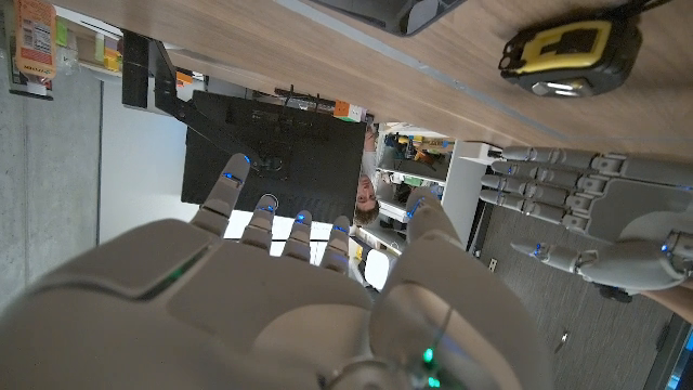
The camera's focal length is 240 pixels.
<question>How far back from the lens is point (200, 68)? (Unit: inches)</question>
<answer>33.7</answer>
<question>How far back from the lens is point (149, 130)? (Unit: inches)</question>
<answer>67.9</answer>
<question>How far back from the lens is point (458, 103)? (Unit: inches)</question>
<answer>15.0</answer>
